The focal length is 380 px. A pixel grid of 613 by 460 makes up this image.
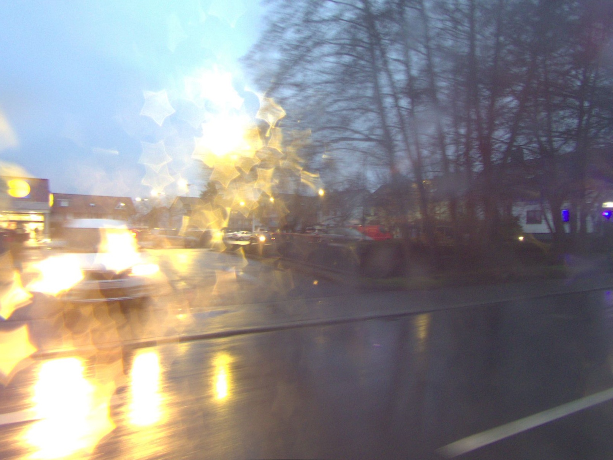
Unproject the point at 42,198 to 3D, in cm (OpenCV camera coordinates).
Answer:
(-2758, -314, 3823)

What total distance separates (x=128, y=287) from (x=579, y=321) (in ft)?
26.0

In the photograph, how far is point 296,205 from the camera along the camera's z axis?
1729 cm

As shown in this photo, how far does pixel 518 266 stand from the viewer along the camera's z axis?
13162 mm

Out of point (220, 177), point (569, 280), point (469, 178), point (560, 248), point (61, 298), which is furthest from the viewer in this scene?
point (560, 248)

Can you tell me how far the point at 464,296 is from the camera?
916cm

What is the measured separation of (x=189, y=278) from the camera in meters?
10.1

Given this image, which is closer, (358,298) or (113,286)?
(113,286)

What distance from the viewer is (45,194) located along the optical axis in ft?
126

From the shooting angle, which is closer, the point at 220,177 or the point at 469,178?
the point at 469,178

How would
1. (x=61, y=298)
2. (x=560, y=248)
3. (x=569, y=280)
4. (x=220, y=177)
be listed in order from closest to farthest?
1. (x=61, y=298)
2. (x=569, y=280)
3. (x=220, y=177)
4. (x=560, y=248)

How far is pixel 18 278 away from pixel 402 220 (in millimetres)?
12073

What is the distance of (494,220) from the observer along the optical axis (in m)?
16.3

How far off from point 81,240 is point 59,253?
1.56 ft

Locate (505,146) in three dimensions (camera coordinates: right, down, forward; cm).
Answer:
(768, -312, 1500)

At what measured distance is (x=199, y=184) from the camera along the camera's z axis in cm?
1885

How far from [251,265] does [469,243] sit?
860 centimetres

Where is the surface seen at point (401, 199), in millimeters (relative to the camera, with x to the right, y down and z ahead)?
(3546, -1109, 14342)

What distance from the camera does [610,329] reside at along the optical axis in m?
6.27

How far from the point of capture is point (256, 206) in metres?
17.5

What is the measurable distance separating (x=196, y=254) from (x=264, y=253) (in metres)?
3.02

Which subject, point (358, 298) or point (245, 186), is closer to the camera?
point (358, 298)

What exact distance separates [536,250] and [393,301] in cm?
1956
